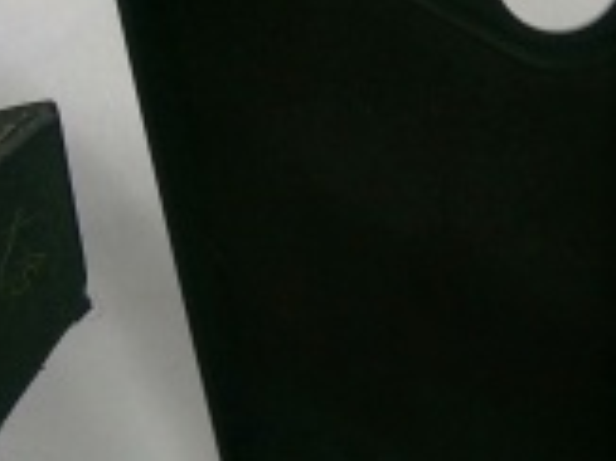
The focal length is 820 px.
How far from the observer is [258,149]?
0.121m

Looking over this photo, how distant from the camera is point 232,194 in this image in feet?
0.412

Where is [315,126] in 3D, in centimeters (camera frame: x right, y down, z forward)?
(0.1, -1.5, 11.7)

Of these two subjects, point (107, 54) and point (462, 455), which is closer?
point (462, 455)

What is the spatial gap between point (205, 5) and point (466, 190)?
0.146ft

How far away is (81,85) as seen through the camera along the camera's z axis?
297mm

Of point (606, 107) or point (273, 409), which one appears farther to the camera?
point (273, 409)

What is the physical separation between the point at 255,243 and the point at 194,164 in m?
0.015

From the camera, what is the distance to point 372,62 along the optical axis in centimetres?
11.1

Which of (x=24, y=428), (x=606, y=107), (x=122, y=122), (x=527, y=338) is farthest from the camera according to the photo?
(x=122, y=122)

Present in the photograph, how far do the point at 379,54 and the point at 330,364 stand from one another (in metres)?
0.054

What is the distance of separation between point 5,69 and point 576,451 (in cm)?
25.3

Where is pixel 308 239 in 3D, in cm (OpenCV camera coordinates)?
(0.0, 0.1, 12.7)

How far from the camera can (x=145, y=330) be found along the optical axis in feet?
0.772

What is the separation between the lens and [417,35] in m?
0.108

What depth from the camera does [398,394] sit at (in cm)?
13.8

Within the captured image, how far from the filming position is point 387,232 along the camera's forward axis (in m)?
0.123

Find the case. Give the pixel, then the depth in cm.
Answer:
[417,258], 12.4 cm
